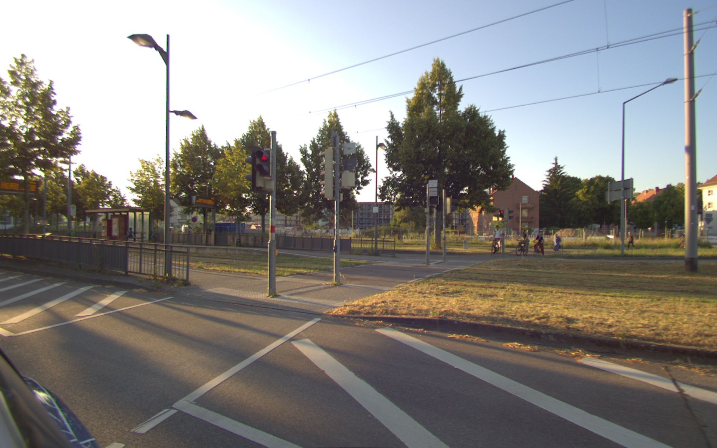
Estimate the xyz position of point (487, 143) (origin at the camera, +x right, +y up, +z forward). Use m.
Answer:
(9.82, 5.59, 27.22)

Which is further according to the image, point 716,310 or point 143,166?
point 143,166

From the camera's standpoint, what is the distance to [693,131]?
12.3m

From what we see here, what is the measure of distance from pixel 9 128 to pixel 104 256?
915 centimetres

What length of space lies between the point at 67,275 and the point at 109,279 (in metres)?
2.17

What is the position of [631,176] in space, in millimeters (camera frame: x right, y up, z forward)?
(17169, 2766, 22963)

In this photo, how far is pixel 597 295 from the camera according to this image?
7570 millimetres

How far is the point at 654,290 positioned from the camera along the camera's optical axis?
330 inches

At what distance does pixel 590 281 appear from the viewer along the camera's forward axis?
10133mm

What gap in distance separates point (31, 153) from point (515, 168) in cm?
2911

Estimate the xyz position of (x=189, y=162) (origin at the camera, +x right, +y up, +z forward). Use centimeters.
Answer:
(-1896, 678, 4335)

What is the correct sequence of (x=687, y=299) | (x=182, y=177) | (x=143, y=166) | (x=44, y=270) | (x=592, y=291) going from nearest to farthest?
(x=687, y=299), (x=592, y=291), (x=44, y=270), (x=143, y=166), (x=182, y=177)

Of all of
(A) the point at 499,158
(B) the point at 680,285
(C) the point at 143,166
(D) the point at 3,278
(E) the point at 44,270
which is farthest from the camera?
(C) the point at 143,166

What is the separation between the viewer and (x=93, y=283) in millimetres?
10118

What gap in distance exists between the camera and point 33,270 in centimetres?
1250

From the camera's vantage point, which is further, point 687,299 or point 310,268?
point 310,268

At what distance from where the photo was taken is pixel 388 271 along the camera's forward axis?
1333 cm

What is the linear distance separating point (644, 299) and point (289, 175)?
3559 cm

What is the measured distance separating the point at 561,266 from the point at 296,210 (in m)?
26.5

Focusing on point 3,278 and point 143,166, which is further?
point 143,166

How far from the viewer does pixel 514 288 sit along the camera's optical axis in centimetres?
898

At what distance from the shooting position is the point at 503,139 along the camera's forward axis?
90.8 ft

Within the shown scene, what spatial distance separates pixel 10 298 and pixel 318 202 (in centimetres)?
2912
